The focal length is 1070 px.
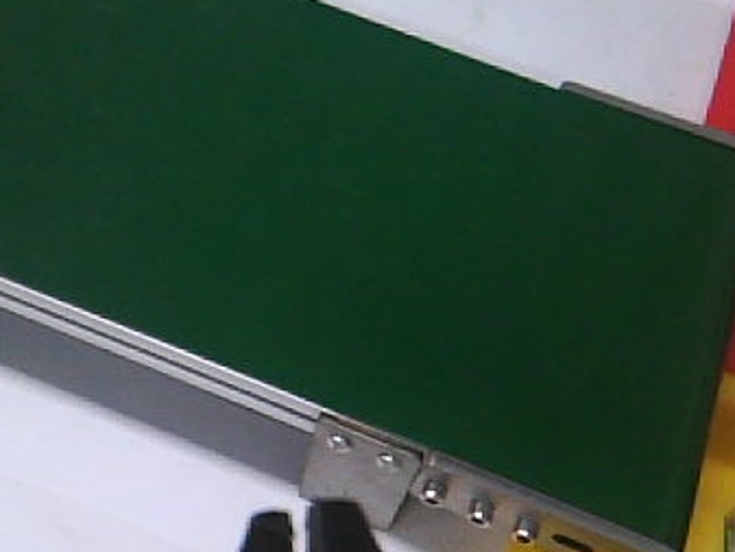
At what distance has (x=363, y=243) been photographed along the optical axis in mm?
347

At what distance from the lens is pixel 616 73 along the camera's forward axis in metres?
0.491

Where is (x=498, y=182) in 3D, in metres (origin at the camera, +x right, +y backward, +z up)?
(0.044, -0.366, 0.032)

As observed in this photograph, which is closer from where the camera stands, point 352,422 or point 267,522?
point 267,522

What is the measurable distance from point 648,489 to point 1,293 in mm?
204

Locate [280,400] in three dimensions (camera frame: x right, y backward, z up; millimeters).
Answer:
(-26, -320, -37)

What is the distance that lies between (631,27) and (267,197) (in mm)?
235

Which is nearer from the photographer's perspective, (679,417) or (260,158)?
(679,417)

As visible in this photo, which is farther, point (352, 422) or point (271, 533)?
point (352, 422)

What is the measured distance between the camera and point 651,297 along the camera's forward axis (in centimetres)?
35.2

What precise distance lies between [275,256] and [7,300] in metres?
0.085

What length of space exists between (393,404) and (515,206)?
0.279 feet

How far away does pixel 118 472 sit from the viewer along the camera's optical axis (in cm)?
36.9

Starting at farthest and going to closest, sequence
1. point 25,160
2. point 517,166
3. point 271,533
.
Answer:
point 517,166, point 25,160, point 271,533

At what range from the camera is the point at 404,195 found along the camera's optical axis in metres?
0.359

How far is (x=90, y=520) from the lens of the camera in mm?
358

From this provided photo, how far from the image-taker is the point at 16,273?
32.4cm

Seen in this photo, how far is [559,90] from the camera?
0.389 metres

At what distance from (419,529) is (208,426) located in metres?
0.083

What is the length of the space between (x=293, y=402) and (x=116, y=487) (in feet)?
0.284

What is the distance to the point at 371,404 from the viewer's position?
1.049ft

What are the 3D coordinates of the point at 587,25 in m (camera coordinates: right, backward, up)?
(0.100, -0.503, 0.114)

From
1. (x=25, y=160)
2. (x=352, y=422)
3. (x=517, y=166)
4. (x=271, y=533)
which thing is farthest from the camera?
(x=517, y=166)
